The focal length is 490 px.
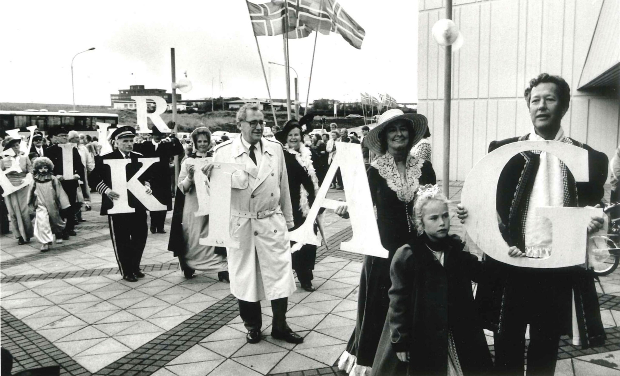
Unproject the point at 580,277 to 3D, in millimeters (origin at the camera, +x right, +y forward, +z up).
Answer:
(1457, 2629, -481)

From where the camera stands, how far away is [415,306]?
8.44 feet

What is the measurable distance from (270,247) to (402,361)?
6.02 feet

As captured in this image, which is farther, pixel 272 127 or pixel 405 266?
pixel 272 127

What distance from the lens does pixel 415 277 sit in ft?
8.51

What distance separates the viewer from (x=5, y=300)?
18.9 feet

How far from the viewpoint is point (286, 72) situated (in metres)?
6.72

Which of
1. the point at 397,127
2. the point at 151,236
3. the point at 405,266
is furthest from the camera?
the point at 151,236

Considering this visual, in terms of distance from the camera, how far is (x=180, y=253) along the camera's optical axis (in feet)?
21.3

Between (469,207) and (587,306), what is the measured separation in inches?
31.5

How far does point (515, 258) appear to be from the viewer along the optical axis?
260 centimetres

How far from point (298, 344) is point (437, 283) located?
79.3 inches

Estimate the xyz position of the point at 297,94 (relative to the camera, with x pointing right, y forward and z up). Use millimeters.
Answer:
(-250, 9609, 1852)

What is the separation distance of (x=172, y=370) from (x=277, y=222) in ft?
4.78

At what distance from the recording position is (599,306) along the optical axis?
10.2 ft

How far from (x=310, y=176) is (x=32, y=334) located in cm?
328

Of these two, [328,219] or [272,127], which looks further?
[328,219]

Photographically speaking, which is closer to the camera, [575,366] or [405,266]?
[405,266]

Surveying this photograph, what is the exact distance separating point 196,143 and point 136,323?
7.97 ft

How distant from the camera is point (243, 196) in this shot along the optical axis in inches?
166

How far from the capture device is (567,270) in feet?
8.62

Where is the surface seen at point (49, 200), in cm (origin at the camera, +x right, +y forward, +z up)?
(-475, 891, -23)

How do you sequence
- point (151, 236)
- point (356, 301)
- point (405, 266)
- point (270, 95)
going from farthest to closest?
point (151, 236)
point (270, 95)
point (356, 301)
point (405, 266)
